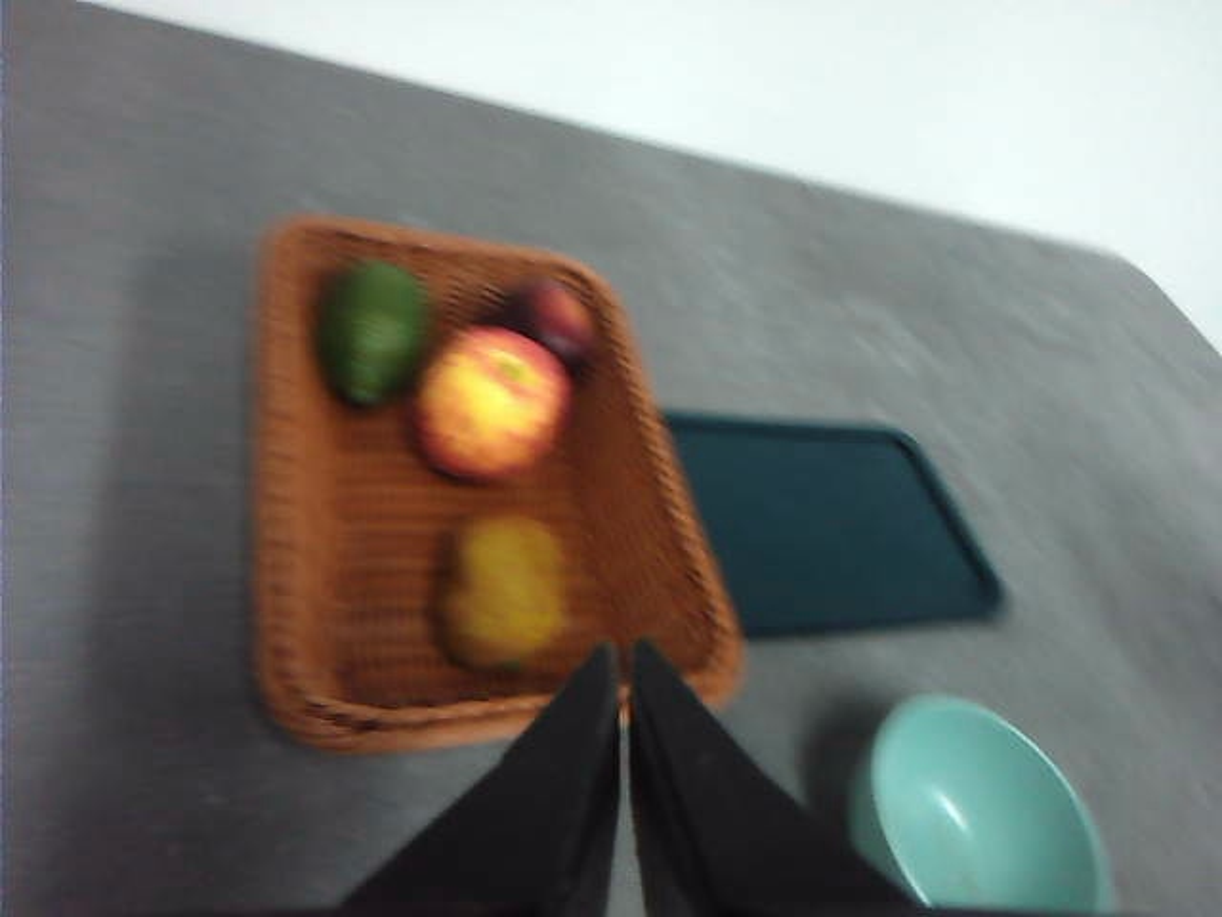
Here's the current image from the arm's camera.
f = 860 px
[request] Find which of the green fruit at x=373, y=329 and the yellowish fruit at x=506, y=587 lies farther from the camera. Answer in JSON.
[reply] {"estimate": "green fruit"}
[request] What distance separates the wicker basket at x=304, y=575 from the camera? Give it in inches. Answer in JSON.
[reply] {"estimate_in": 13}
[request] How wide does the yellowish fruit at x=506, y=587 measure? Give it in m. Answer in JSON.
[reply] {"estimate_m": 0.05}
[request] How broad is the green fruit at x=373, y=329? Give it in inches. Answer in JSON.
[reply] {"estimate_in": 2}
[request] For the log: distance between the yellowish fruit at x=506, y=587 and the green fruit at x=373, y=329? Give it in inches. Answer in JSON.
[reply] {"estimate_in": 6}
